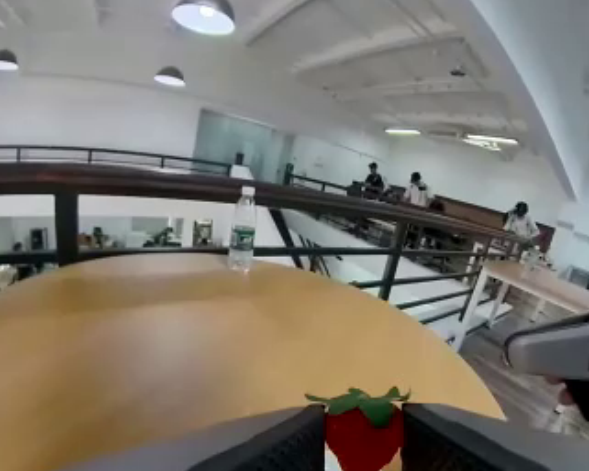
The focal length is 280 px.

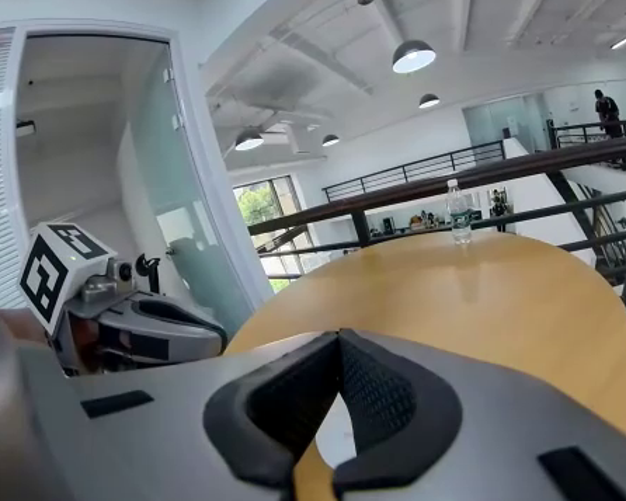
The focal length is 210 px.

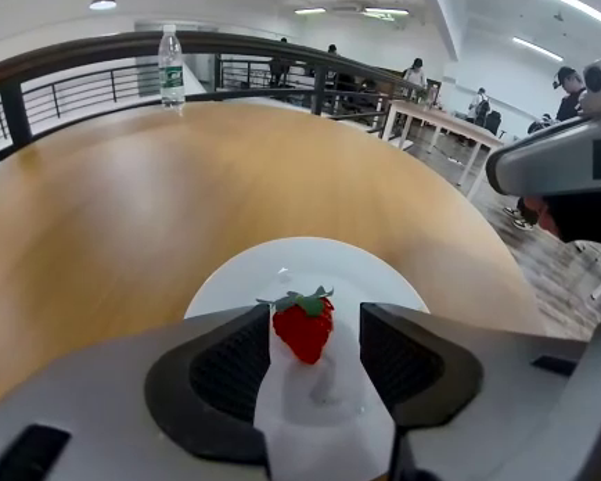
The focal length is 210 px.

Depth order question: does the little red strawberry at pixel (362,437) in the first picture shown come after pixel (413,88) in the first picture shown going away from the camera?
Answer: No.
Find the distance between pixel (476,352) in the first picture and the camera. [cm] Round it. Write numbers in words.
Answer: One hundred seventy-six centimetres.
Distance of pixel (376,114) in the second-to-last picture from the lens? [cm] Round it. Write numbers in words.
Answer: Four hundred seventy-one centimetres.
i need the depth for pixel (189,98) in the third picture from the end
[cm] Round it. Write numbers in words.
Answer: Five hundred thirty-four centimetres.
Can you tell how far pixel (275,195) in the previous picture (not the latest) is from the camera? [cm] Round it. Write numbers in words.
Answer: Five hundred eighty centimetres.
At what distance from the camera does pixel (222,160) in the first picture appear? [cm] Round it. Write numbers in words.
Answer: Six hundred ten centimetres.
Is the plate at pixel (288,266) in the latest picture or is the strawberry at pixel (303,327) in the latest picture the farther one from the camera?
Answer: The plate.
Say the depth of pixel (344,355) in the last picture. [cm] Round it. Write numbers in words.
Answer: Eleven centimetres.
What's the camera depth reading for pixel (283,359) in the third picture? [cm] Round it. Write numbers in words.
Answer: Ten centimetres.
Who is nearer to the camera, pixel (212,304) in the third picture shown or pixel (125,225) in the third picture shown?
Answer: Pixel (212,304) in the third picture shown.
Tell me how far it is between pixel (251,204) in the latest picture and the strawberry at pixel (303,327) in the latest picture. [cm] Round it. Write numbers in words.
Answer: Fourteen centimetres.
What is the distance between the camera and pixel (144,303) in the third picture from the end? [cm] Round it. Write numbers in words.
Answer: Fifty-three centimetres.
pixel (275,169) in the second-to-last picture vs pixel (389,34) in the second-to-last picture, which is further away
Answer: Pixel (275,169) in the second-to-last picture.
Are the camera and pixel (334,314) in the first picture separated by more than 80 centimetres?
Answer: No.
